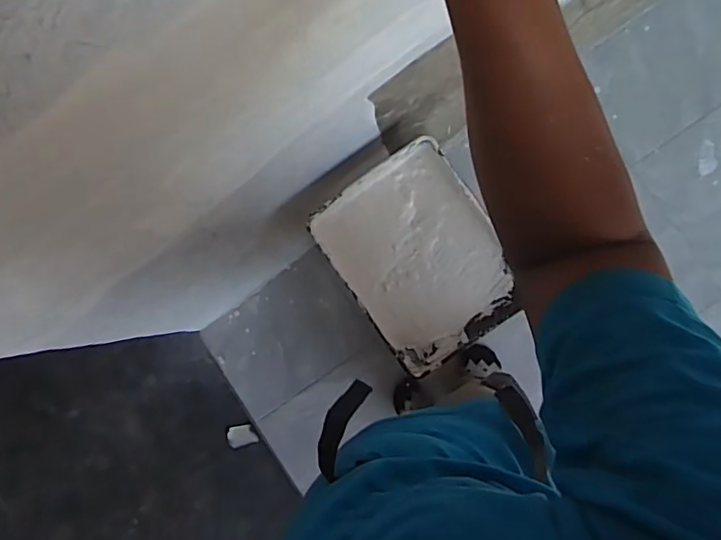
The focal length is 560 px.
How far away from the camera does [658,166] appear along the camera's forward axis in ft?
4.57

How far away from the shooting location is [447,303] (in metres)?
1.01

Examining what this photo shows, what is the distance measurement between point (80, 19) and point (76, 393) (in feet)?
4.69

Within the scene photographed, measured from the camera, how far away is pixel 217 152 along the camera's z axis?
69.8cm

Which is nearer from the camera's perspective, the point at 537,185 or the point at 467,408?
the point at 537,185

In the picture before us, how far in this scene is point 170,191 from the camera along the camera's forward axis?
708mm

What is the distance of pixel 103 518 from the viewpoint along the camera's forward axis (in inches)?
60.49

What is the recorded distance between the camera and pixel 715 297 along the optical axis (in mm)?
1377

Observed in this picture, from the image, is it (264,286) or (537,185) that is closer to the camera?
(537,185)

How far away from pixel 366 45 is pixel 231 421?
3.733 feet

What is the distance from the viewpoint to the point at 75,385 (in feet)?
5.14

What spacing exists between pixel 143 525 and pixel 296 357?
2.040 ft

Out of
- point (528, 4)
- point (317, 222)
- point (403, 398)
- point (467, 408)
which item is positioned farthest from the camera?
point (403, 398)

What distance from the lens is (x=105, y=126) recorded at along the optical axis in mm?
502

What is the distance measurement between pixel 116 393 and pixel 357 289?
3.018ft

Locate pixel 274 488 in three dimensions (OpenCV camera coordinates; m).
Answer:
(-0.228, 0.580, 1.493)

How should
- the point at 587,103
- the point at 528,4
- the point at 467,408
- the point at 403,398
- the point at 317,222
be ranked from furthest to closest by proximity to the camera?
the point at 403,398 → the point at 317,222 → the point at 467,408 → the point at 587,103 → the point at 528,4

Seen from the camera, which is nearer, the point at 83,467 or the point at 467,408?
the point at 467,408

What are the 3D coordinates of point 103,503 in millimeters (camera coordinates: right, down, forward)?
(-702, 639, 1539)

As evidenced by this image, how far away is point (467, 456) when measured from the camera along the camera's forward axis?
1.741 feet

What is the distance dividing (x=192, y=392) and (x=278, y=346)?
11.31 inches

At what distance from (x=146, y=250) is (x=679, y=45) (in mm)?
1339

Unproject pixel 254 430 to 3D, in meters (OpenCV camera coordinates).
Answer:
(-0.284, 0.431, 1.511)
